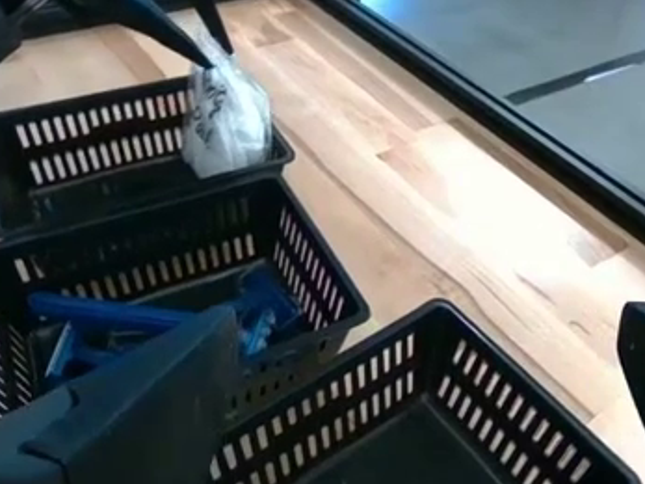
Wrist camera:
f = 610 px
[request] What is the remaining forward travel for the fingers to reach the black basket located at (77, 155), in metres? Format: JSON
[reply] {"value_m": 0.278}
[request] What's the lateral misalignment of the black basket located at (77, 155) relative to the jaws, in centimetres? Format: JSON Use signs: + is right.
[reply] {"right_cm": -20.6}
